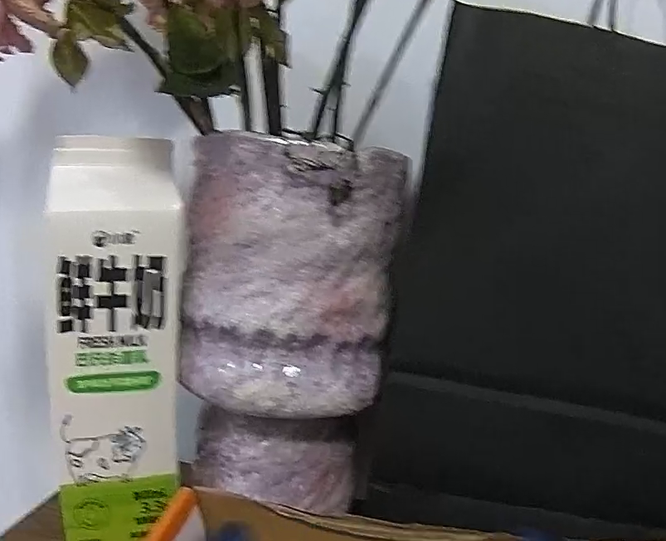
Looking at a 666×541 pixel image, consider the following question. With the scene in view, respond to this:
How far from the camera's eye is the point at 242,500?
27.7cm

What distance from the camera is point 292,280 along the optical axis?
1.022ft

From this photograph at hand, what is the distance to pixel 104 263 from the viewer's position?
0.299 meters

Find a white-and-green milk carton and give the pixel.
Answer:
(113,341)

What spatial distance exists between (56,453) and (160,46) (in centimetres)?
23.3

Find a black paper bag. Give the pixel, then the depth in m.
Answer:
(631, 291), 0.284 m

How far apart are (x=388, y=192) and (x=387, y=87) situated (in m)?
0.121

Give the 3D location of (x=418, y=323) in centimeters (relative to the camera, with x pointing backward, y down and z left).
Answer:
(-31.4, 2.7, -4.4)

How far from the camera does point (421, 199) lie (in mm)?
309

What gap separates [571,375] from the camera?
0.296 meters

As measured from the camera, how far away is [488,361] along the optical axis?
30.7 cm

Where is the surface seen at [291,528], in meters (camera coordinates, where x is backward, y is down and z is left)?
(-0.275, 0.121, 0.021)

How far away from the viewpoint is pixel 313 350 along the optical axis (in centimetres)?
32.0

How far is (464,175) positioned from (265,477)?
0.200 m

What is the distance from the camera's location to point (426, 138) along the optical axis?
1.006 feet

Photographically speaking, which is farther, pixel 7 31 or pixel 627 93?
pixel 627 93

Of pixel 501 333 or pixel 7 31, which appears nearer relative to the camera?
pixel 7 31

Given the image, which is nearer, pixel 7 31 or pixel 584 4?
pixel 7 31

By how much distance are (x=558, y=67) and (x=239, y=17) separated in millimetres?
157
